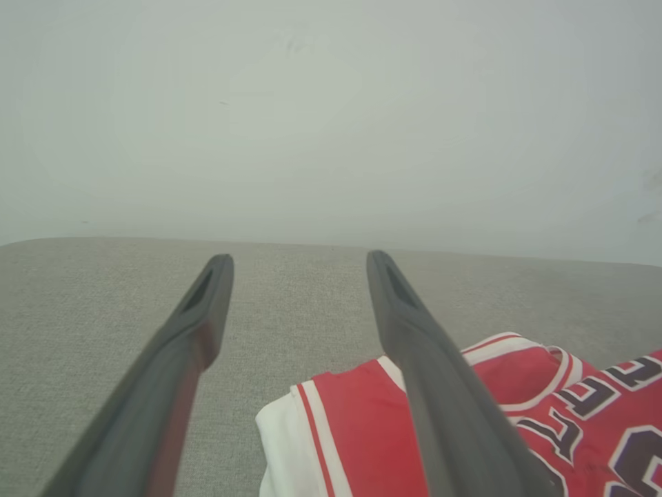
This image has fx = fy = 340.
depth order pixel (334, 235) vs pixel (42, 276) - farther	Pixel (334, 235)
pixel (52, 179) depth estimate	559 mm
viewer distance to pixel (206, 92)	515 mm
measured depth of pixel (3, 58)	461 mm
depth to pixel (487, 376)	257 mm
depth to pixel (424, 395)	68 mm
